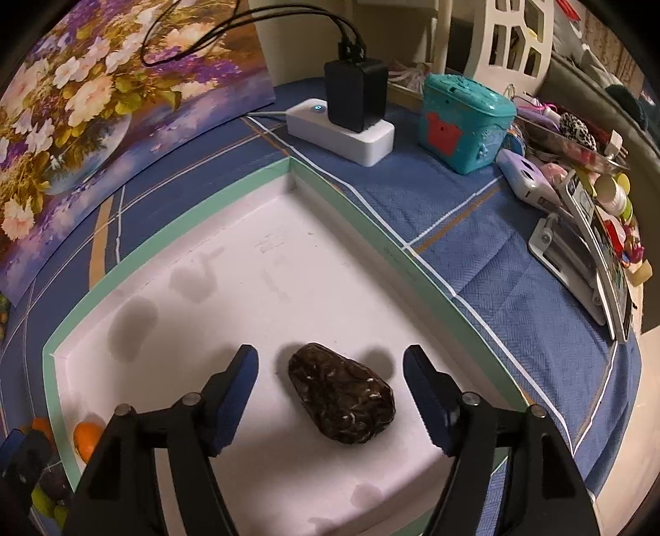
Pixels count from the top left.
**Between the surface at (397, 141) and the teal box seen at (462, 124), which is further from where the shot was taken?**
the surface at (397, 141)

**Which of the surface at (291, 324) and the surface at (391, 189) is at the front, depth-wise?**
the surface at (291, 324)

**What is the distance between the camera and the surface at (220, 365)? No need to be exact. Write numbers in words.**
one hundred thirty-four millimetres

